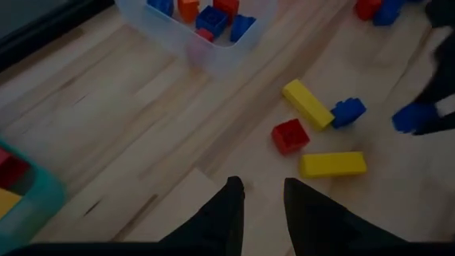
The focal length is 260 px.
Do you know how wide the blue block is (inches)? about 1.5 in
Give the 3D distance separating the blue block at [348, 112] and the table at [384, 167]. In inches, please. about 3.4 in
